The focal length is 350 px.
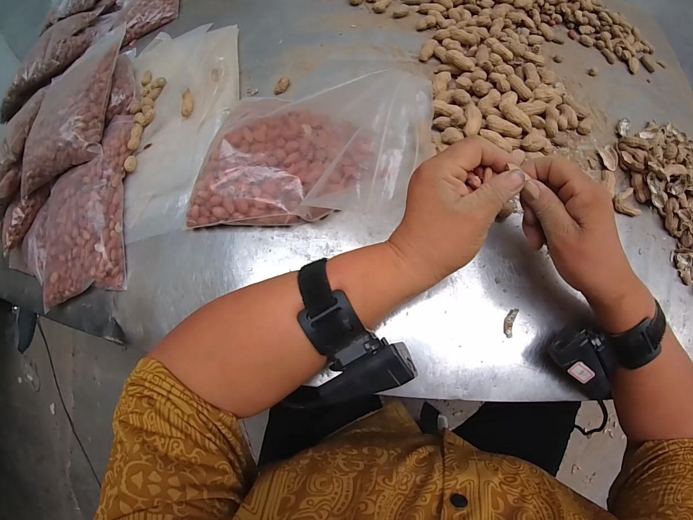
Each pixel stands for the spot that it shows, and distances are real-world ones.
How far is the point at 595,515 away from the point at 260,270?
352 mm

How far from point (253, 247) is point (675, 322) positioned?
46.0 centimetres

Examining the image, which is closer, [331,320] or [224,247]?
[331,320]

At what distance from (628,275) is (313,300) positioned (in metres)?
0.225

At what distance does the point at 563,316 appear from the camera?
0.862ft

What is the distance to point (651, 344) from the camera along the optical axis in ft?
0.572

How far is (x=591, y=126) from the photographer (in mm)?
302

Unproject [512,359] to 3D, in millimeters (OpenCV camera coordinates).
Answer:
(140, 86, 261)

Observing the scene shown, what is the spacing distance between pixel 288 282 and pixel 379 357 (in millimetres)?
80

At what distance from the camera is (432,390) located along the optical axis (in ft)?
0.872

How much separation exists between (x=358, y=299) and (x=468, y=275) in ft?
0.387

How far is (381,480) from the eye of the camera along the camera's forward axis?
193 millimetres

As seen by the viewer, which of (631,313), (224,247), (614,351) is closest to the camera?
(631,313)

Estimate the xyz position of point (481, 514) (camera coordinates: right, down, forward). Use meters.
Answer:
(0.082, 0.174, 0.173)

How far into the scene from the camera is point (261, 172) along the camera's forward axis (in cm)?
29.9

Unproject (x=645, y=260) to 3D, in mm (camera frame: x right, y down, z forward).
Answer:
(320, -5, 269)

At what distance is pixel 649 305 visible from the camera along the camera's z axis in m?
0.179

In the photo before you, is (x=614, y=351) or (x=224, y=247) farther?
(x=224, y=247)

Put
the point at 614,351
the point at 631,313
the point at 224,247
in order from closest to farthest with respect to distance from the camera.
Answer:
the point at 631,313 → the point at 614,351 → the point at 224,247

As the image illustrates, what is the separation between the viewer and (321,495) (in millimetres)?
184

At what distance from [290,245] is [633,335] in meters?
0.296

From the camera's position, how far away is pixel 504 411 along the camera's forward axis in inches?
17.59
